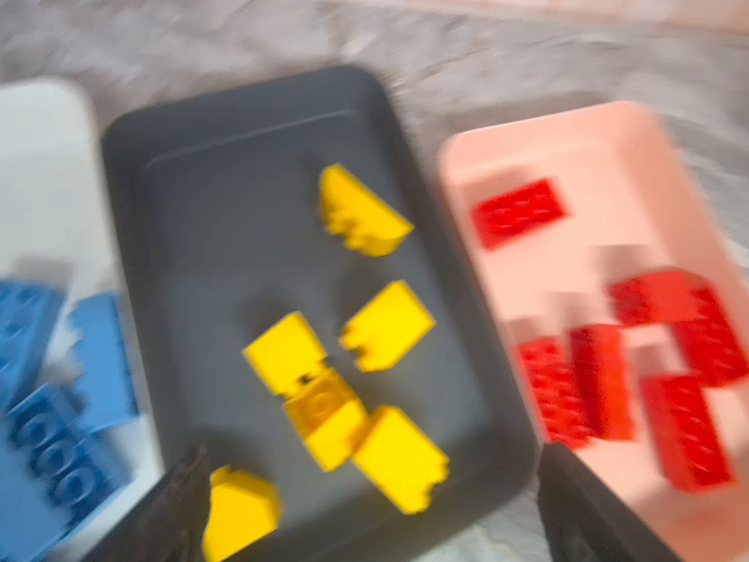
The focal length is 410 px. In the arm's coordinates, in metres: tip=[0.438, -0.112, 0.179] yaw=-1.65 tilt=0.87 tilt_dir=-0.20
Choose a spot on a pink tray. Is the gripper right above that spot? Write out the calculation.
Pink tray: at (640, 221)
Going straight down, the gripper lands at: (331, 442)
Offset right in the picture ≈ 0.246 m
Offset up in the picture ≈ 0.148 m
Picture right, in the arm's axes = (cos(yaw), sin(yaw)) = (cos(-1.65), sin(-1.65)) = (-0.079, -0.997)
Picture up, in the arm's axes = (-sin(yaw), cos(yaw)) = (0.997, -0.079)
Move = offset right * picture right + offset up * picture up = 0.246 * (-0.079, -0.997) + 0.148 * (0.997, -0.079) = (0.128, -0.257) m
New position = tip + move = (0.438, -0.112) + (0.128, -0.257) = (0.566, -0.369) m
Distance to move = sqrt(0.128^2 + (-0.257)^2) = 0.287 m
Lined up (within 0.02 m)? 0.287 >= 0.02, so no
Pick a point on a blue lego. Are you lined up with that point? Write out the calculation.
Blue lego: at (13, 323)
Going straight down, the gripper lands at: (331, 442)
Offset right in the picture ≈ -0.172 m
Offset up in the picture ≈ 0.056 m
Picture right, in the arm's axes = (cos(yaw), sin(yaw)) = (cos(-1.65), sin(-1.65)) = (-0.079, -0.997)
Picture up, in the arm's axes = (-sin(yaw), cos(yaw)) = (0.997, -0.079)
Move = offset right * picture right + offset up * picture up = -0.172 * (-0.079, -0.997) + 0.056 * (0.997, -0.079) = (0.069, 0.167) m
New position = tip + move = (0.438, -0.112) + (0.069, 0.167) = (0.507, 0.055) m
Distance to move = sqrt(0.069^2 + 0.167^2) = 0.181 m
Lined up (within 0.02 m)? 0.181 >= 0.02, so no
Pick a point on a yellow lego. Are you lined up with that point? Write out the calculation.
Yellow lego: at (359, 218)
Going straight down, the gripper lands at: (331, 442)
Offset right in the picture ≈ 0.012 m
Offset up in the picture ≈ 0.118 m
Picture right, in the arm's axes = (cos(yaw), sin(yaw)) = (cos(-1.65), sin(-1.65)) = (-0.079, -0.997)
Picture up, in the arm's axes = (-sin(yaw), cos(yaw)) = (0.997, -0.079)
Move = offset right * picture right + offset up * picture up = 0.012 * (-0.079, -0.997) + 0.118 * (0.997, -0.079) = (0.117, -0.021) m
New position = tip + move = (0.438, -0.112) + (0.117, -0.021) = (0.555, -0.133) m
Distance to move = sqrt(0.117^2 + (-0.021)^2) = 0.119 m
Lined up (within 0.02 m)? 0.119 >= 0.02, so no
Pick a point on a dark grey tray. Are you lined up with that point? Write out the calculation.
Dark grey tray: at (233, 257)
Going straight down, the gripper lands at: (331, 442)
Offset right in the picture ≈ -0.066 m
Offset up in the picture ≈ 0.102 m
Picture right, in the arm's axes = (cos(yaw), sin(yaw)) = (cos(-1.65), sin(-1.65)) = (-0.079, -0.997)
Picture up, in the arm's axes = (-sin(yaw), cos(yaw)) = (0.997, -0.079)
Move = offset right * picture right + offset up * picture up = -0.066 * (-0.079, -0.997) + 0.102 * (0.997, -0.079) = (0.107, 0.058) m
New position = tip + move = (0.438, -0.112) + (0.107, 0.058) = (0.545, -0.054) m
Distance to move = sqrt(0.107^2 + 0.058^2) = 0.122 m
Lined up (within 0.02 m)? 0.122 >= 0.02, so no
